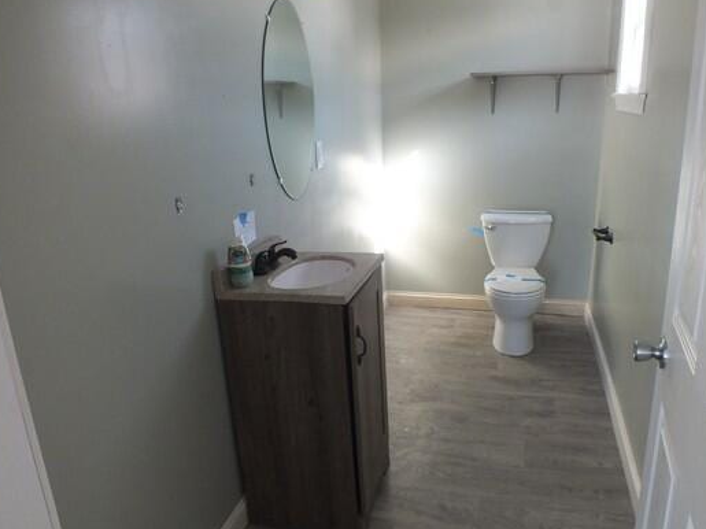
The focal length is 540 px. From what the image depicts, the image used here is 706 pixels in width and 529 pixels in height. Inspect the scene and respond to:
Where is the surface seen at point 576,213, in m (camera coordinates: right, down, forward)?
(1.47, -0.34, 3.47)

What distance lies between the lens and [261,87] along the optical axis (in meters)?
2.01

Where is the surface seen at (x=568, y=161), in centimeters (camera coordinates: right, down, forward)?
(138, -67, 338)

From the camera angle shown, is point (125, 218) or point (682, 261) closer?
point (682, 261)

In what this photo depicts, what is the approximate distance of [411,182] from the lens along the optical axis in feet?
12.1

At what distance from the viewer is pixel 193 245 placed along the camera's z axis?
1648mm

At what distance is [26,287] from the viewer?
109 cm

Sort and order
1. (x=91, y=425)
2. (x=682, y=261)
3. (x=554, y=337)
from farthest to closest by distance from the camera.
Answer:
1. (x=554, y=337)
2. (x=91, y=425)
3. (x=682, y=261)

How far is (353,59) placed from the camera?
3.03 meters

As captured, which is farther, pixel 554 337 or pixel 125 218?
pixel 554 337

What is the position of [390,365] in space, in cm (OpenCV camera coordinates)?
(22, 59, 316)

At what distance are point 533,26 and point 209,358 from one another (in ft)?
9.15

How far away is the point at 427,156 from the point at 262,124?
1.82 m

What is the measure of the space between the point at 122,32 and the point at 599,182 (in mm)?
2922

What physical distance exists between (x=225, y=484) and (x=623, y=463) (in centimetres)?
158

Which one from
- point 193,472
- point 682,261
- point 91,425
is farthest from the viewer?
point 193,472

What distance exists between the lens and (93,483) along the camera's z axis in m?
1.30

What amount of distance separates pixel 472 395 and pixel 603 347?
0.80 meters

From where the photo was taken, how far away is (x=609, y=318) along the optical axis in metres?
2.78

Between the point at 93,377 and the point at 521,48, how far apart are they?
306cm

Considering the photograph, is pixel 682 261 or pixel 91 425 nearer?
pixel 682 261

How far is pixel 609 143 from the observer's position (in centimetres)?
305

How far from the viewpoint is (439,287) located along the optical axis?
3910 mm
